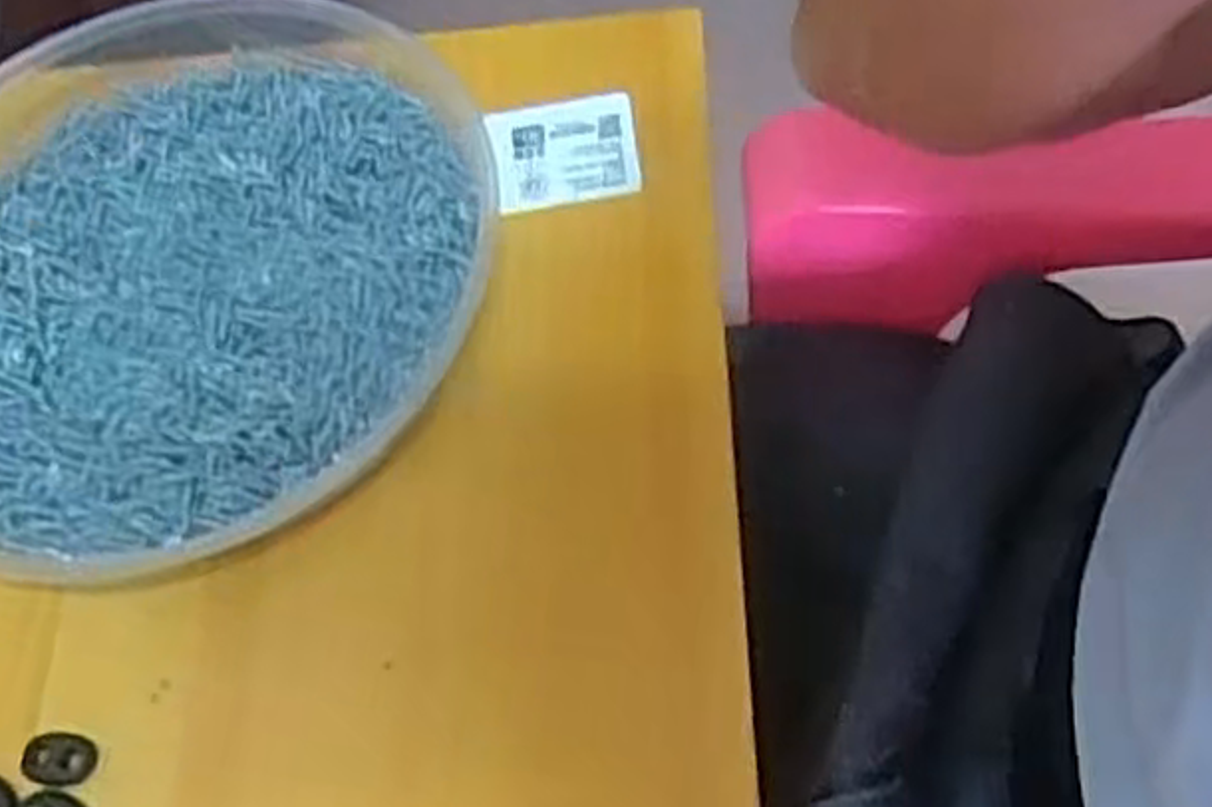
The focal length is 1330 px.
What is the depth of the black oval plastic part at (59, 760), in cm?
39.4
